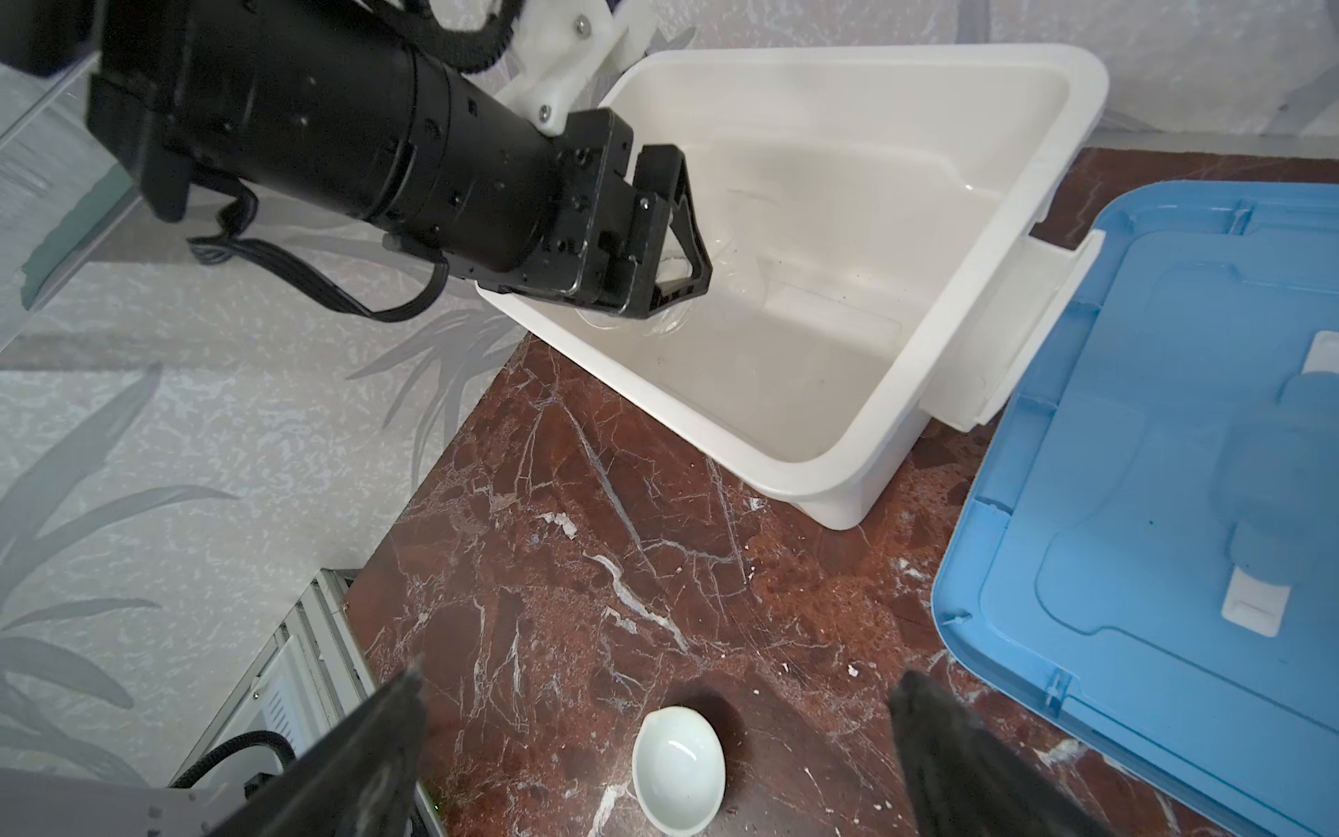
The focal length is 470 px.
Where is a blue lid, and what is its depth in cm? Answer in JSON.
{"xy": [1160, 471], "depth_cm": 26.7}
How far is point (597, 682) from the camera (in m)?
0.375
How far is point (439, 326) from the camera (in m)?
0.590
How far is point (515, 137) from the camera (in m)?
0.172
